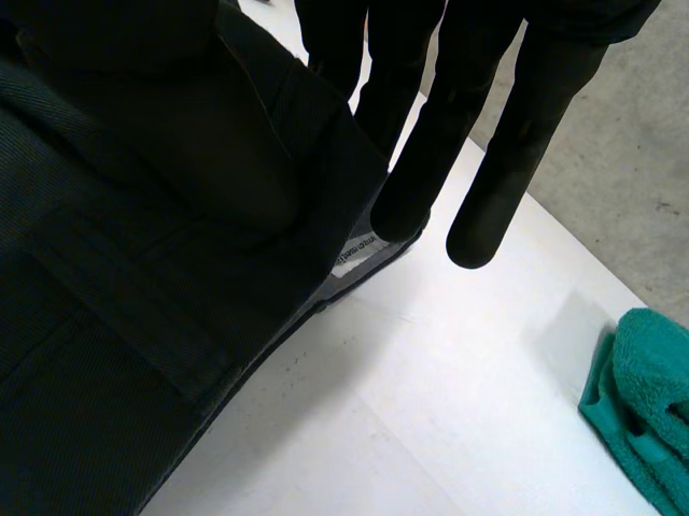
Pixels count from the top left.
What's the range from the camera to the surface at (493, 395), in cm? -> Roughly 25.5 centimetres
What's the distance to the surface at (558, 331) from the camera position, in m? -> Roughly 0.365 metres
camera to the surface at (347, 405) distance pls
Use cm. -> Roughly 19.0 centimetres
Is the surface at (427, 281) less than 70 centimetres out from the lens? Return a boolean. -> True
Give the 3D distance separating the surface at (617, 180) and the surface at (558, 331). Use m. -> Roughly 0.334 metres
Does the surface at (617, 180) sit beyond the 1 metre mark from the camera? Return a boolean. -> False
